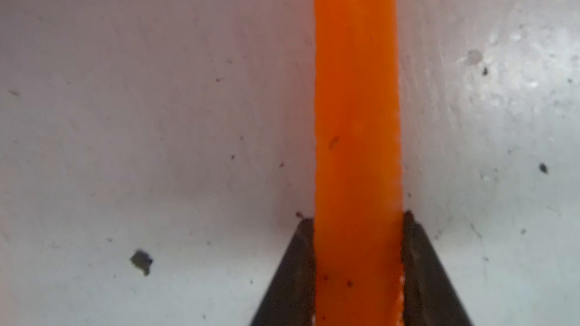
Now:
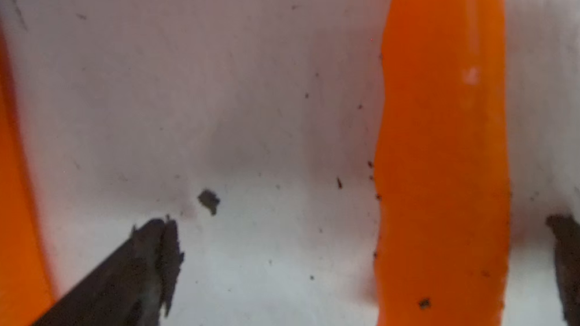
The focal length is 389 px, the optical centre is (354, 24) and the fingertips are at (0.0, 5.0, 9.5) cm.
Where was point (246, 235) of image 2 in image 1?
[179, 292]
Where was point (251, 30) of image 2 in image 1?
[179, 101]
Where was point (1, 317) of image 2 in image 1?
out of view
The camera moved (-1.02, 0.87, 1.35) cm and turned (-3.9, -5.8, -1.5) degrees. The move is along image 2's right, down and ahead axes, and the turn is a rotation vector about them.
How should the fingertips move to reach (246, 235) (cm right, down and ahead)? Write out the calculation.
In image 1: (179, 292)
Lens distortion: small
With the camera's turn undone = (179, 292) rotated by (3.9, 5.8, 1.5) degrees = (225, 242)
Disparity in x = 225 − 246 = -21 px
Pixels from centre = 225 − 354 = -129 px
Depth = (focal length × move right − pixels from centre × move ahead) ÷ disparity = (389 × (-1.02) − (-129) × 1.35) ÷ (-21) = (-396.78 − (-174.15)) ÷ (-21) = -222.63 ÷ (-21) = 10.6 cm
Right of the camera ≈ -2.9 cm
Down from the camera ≈ 5.4 cm
From the fingertips = (right, down, depth) − fingertips = (-2.9, 5.4, 10.6) − (0.0, 5.0, 9.5) = (-2.9, 0.4, 1.1) cm
Between the fingers? maybe
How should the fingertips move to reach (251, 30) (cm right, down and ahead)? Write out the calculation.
In image 1: (179, 101)
Lens distortion: small, but non-square pixels can throw off triangulation
Estimated depth ≈ 8.5 cm
Right of the camera = (x − centre x) × depth ÷ focal length = (251 − 354) × 8.5 ÷ 389 = -2.3 cm
Down from the camera = (y − centre y) × depth ÷ focal length = (30 − 24) × 8.5 ÷ 389 = 0.1 cm
From the fingertips = (right, down, depth) − fingertips = (-2.3, 0.1, 8.5) − (0.0, 5.0, 9.5) = (-2.3, -4.9, -1.0) cm
Between the fingers? no
